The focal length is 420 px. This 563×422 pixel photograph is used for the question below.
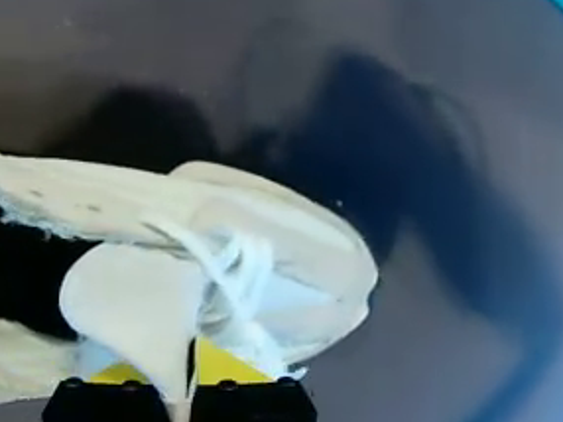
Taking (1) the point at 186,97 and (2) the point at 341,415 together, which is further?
(2) the point at 341,415

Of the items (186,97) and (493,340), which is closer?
(186,97)

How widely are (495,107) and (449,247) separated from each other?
123 millimetres

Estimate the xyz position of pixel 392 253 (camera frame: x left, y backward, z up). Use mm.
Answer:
(-79, -286, -30)

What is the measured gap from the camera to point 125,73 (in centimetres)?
19.6

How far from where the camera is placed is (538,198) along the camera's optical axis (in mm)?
361

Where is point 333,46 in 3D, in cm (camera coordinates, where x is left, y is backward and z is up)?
(-3.6, -24.3, 10.0)

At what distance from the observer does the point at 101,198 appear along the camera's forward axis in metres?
0.116

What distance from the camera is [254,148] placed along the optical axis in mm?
232

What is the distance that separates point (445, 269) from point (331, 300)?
0.153 meters

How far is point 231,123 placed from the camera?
224 mm

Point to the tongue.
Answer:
(136, 304)

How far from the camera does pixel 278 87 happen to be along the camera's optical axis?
23.2cm

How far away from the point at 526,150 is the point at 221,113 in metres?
0.295

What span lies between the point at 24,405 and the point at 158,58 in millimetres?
223

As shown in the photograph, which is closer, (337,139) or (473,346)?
(337,139)

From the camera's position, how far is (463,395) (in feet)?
1.193

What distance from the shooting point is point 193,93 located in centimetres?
21.3
